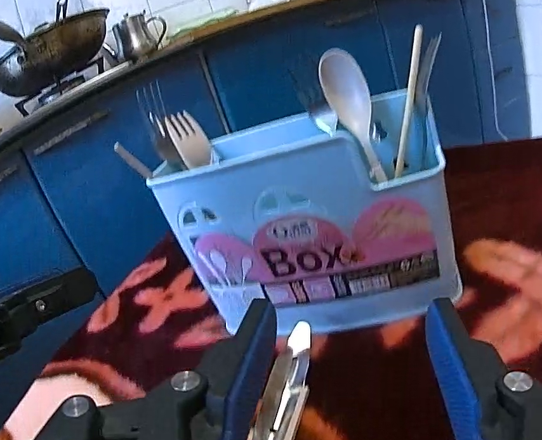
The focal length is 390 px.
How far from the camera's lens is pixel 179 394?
75 millimetres

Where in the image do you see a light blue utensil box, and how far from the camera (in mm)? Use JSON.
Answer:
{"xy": [310, 226], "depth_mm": 229}

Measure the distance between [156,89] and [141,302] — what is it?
0.425 metres

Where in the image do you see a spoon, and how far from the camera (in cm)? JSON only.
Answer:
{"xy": [348, 106], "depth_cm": 24.1}

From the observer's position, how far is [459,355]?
8.6cm

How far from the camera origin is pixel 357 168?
0.207 m

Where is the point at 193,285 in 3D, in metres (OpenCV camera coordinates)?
(-0.081, 0.067, 0.393)

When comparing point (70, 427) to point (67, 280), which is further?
point (67, 280)

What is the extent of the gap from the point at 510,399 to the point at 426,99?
19.8cm

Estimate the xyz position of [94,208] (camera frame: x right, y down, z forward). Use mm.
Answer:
(-330, -18, 671)

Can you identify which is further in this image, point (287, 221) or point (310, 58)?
point (310, 58)

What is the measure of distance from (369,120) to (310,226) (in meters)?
0.079

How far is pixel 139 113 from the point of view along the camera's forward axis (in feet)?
2.186

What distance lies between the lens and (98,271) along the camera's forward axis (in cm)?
70.4

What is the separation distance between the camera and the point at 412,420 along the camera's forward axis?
0.583 feet

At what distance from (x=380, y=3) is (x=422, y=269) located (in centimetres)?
84.4

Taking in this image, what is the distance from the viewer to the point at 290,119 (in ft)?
0.888

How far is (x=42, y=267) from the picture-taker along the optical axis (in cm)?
64.3

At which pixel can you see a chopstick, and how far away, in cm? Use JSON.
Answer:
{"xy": [409, 106], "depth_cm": 23.3}

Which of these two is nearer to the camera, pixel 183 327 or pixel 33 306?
pixel 33 306
